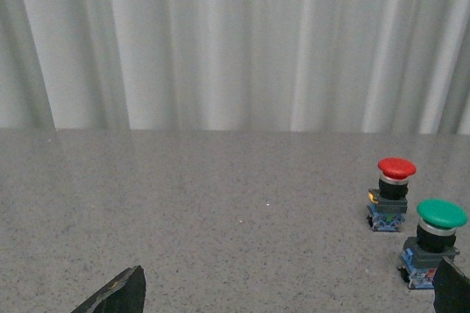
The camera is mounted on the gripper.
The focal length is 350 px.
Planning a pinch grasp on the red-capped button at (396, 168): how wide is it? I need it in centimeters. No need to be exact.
Something like 3 centimeters.

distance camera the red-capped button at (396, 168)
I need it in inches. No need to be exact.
Depth: 14 inches.

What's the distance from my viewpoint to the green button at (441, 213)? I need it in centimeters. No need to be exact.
Approximately 28 centimeters.

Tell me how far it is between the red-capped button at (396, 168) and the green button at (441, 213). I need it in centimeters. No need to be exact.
~9 centimeters

